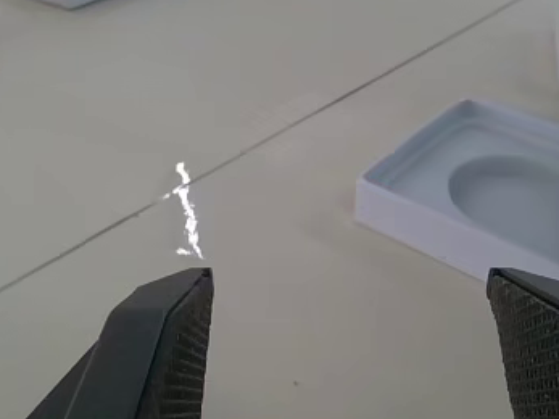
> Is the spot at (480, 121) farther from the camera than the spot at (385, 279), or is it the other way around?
The spot at (480, 121).
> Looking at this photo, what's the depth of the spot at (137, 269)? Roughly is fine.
~249 millimeters.
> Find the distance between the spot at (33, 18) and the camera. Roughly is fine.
~495 millimeters.
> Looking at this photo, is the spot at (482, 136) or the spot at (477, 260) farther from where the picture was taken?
The spot at (482, 136).
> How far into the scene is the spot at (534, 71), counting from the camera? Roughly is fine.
~375 millimeters.
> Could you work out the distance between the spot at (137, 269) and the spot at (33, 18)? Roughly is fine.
~328 millimeters.
